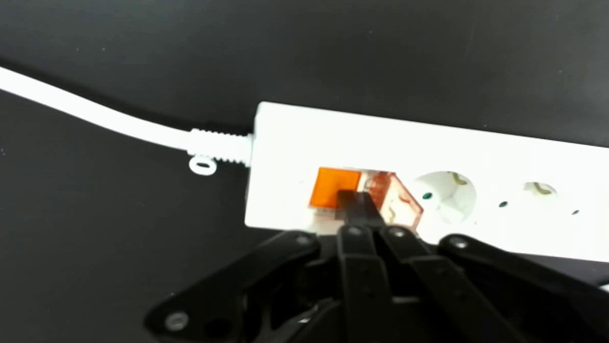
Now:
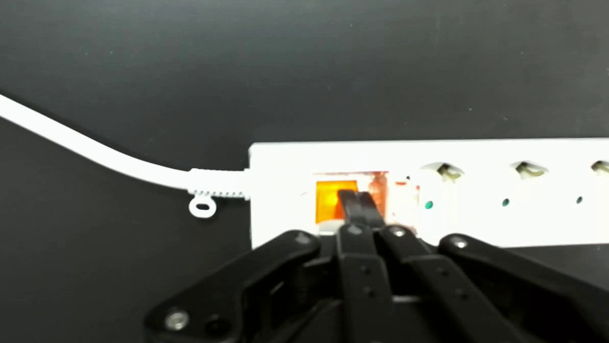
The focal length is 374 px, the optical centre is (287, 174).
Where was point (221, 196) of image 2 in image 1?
[222, 160]
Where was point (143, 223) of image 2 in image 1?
[145, 173]
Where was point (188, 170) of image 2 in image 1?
[188, 130]
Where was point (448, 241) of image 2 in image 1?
on the gripper
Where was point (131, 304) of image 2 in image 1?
[138, 234]
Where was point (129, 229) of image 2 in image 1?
[132, 177]
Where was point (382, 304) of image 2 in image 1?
on the gripper
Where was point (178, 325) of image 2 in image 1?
on the gripper
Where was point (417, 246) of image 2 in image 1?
on the gripper
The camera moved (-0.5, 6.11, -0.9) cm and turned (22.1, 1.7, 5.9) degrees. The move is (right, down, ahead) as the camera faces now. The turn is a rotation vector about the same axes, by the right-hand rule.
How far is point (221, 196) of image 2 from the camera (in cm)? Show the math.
Same point in image 1: (222, 160)
Lens distortion: small
Corrected for the turn = (222, 160) rotated by (-22.1, -1.7, -5.9) degrees = (212, 318)
Shift in y = 318 - 196 = 122 px
Pixels from centre = 318 - 174 = 144 px
Depth = (focal length * move down - pixels from centre * move ahead) / shift = (374 * 6.11 - 144 * (-0.9)) / 122 = (2285.14 - (-129.6)) / 122 = 2414.74 / 122 = 19.8 cm
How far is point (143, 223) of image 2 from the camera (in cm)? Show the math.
Same point in image 1: (145, 173)
Lens distortion: small
Corrected for the turn = (145, 173) rotated by (-22.1, -1.7, -5.9) degrees = (128, 343)
Shift in y = 343 - 223 = 120 px
Pixels from centre = 343 - 174 = 169 px
Depth = (focal length * move down - pixels from centre * move ahead) / shift = (374 * 6.11 - 169 * (-0.9)) / 120 = (2285.14 - (-152.1)) / 120 = 2437.24 / 120 = 20.3 cm
